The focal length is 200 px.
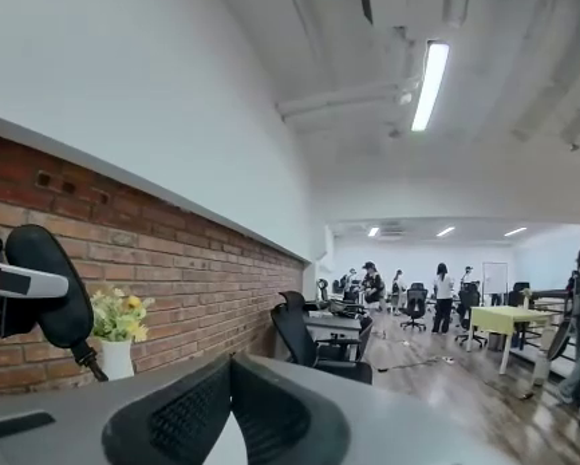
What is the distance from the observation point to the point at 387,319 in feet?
14.887

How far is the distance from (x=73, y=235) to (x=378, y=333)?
15.549ft

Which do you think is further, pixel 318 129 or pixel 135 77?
pixel 318 129

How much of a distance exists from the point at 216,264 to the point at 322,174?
274.8 cm

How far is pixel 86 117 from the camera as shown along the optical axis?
30.2cm

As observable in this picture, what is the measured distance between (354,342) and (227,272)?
1.224 m

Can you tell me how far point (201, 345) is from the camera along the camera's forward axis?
84.2 centimetres

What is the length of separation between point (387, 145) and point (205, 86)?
2861 millimetres

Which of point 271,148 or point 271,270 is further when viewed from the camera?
point 271,270

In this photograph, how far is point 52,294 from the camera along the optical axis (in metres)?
0.106

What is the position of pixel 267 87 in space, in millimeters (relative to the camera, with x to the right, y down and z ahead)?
(-142, -1317, 1668)

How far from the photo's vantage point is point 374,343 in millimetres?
3283

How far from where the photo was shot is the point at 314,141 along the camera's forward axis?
113.93 inches

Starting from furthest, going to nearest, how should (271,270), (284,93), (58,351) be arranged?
(284,93) > (271,270) > (58,351)

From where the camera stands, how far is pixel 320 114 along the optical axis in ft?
6.636

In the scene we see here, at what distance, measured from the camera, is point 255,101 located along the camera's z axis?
136.2 centimetres

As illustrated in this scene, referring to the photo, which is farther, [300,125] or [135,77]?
[300,125]

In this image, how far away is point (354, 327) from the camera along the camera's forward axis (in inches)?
67.38

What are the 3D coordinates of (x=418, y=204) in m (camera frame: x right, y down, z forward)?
(1.933, -0.439, 2.963)

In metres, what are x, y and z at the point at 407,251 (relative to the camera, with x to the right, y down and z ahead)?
(2.644, 0.366, 4.440)

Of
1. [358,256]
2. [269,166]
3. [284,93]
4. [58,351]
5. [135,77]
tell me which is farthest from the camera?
[358,256]

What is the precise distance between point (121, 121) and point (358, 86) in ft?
6.316

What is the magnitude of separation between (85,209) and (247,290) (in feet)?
3.645
